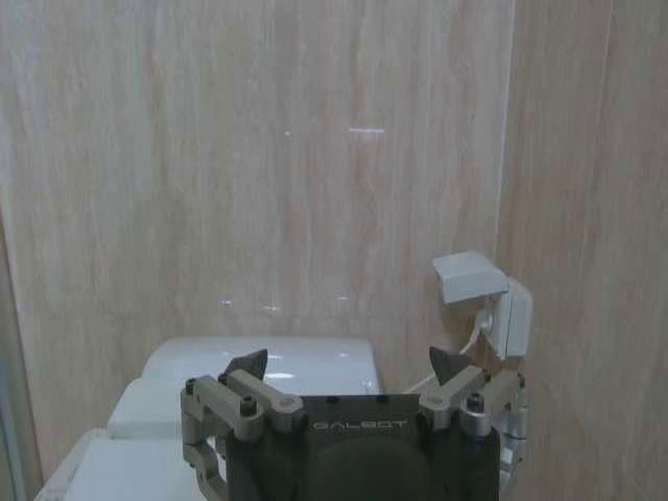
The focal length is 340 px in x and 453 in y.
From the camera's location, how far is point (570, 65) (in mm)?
479

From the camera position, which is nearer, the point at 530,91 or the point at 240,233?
the point at 530,91

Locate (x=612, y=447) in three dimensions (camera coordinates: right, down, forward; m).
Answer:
(0.329, 0.171, 0.401)

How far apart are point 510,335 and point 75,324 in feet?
2.902

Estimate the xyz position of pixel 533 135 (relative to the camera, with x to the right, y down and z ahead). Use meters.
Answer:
(0.328, -0.152, 0.562)

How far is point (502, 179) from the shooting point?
0.673 m

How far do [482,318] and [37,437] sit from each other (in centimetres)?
102.1

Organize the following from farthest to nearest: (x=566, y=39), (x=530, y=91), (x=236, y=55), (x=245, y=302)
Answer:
(x=245, y=302)
(x=236, y=55)
(x=530, y=91)
(x=566, y=39)

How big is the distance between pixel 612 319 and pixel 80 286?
3.073 ft

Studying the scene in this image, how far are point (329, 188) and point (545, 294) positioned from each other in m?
0.405

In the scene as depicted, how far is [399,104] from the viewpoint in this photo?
0.658 meters

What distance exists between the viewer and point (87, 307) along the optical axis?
72.8 centimetres

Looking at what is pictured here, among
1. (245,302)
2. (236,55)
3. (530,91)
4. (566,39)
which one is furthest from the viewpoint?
(245,302)

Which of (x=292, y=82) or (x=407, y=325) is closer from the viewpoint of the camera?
(x=292, y=82)

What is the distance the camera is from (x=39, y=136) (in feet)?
2.196

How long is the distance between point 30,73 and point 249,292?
526mm

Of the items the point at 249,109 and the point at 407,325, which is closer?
the point at 249,109

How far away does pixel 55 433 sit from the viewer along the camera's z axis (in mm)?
794

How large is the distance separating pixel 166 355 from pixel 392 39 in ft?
1.994

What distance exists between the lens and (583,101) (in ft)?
1.488

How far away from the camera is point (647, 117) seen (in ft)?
1.207

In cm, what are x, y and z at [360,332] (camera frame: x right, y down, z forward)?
(5.0, 12.4, 73.7)

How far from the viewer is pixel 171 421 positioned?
18.23 inches
